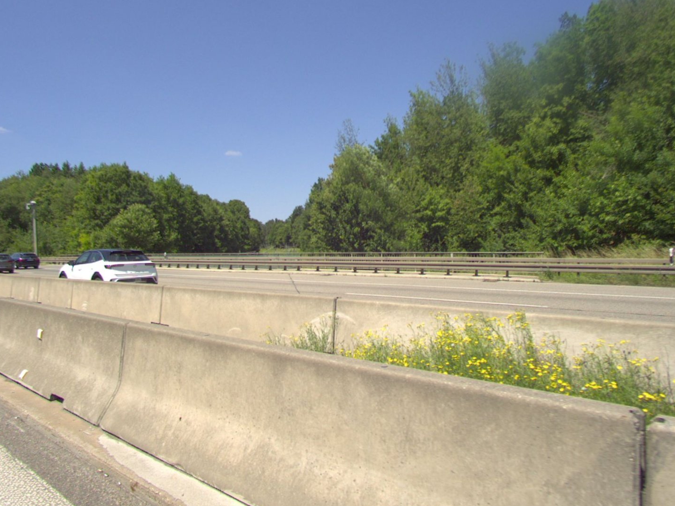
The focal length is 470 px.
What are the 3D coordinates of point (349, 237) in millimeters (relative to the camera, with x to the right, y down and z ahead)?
(800, -1046, 32113)

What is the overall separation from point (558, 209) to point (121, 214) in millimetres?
42234

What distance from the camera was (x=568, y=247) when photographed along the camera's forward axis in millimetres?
27679

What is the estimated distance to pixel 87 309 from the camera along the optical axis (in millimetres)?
8859

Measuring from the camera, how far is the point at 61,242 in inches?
2901

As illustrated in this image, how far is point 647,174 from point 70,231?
76.1 m

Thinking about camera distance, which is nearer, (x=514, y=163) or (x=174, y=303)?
(x=174, y=303)

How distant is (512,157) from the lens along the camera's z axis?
34.7 metres

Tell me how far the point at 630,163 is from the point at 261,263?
2085cm

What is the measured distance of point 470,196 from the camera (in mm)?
35976

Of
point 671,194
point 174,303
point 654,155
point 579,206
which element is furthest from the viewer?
point 579,206

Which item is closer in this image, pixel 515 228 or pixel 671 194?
pixel 671 194

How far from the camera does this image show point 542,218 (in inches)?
1202

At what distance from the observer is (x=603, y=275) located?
736 inches

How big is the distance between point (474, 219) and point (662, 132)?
13.7 m

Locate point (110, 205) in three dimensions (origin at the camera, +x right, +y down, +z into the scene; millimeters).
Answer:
(-26803, -5471, 53816)

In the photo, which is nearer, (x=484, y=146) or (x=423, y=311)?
(x=423, y=311)

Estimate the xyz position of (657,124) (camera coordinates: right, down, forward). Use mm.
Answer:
(16149, -6362, 24808)

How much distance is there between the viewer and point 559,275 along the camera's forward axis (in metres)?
18.9

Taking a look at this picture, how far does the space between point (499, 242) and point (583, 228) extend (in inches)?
303

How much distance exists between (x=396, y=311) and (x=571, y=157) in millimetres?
24930

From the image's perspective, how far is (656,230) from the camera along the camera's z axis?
79.1ft

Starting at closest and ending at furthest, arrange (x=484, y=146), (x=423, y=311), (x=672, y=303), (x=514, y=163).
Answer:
(x=423, y=311) < (x=672, y=303) < (x=514, y=163) < (x=484, y=146)
